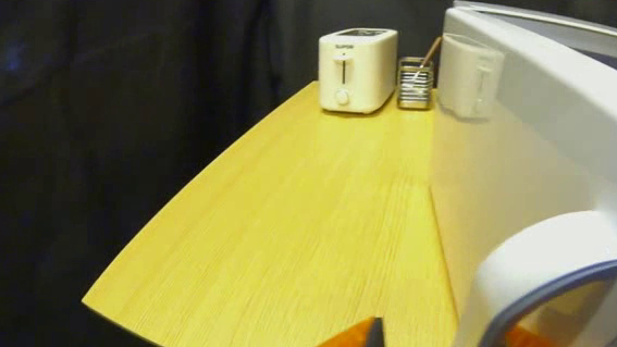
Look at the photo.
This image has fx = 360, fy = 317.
Prompt: Check whether the door at (609, 156) lies at a greater depth than the point at (234, 193). Return a boolean.
Response: false

Prompt: The point at (471, 151) or the point at (381, 16): which one is nearer the camera?
Response: the point at (471, 151)

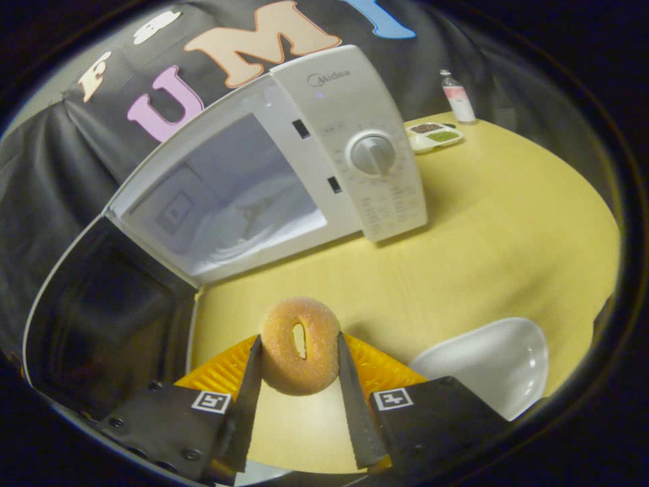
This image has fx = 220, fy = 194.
Prompt: Check whether the white microwave at (368, 152) lies at a greater depth than the small sectioned dish at (435, 135). Return a boolean.
Response: false

Prompt: The point at (173, 166) or the point at (407, 239): which one is nearer the camera?
Response: the point at (173, 166)

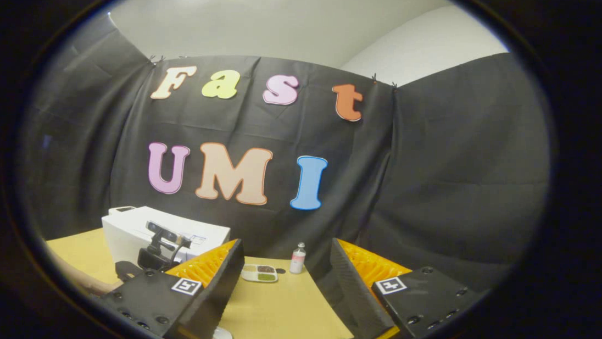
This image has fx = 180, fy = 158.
Prompt: Check whether the point at (331, 129) lies at a greater depth than the small bottle at (297, 258). Return a boolean.
Response: true

Prompt: The point at (367, 131) or the small compartment tray at (259, 273): which one is nearer the camera?
Response: the small compartment tray at (259, 273)

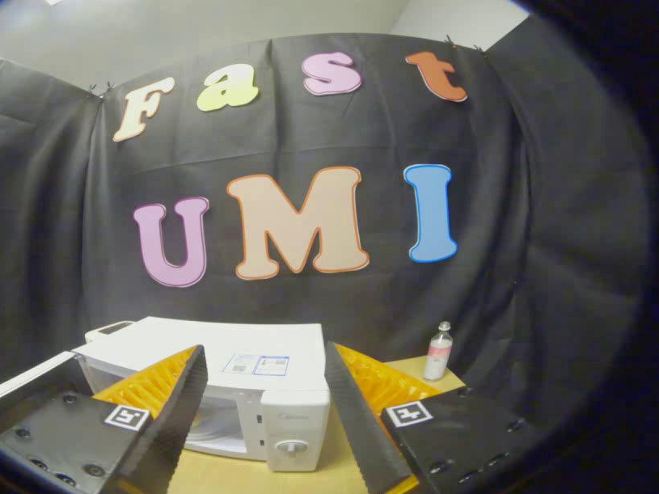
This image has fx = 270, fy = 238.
Prompt: Check whether the control panel at (296, 427) lies at a greater depth than the label at (255, 364). Return a boolean.
Response: false

Prompt: The point at (183, 76) or the point at (259, 403): which one is nearer the camera?
Response: the point at (259, 403)

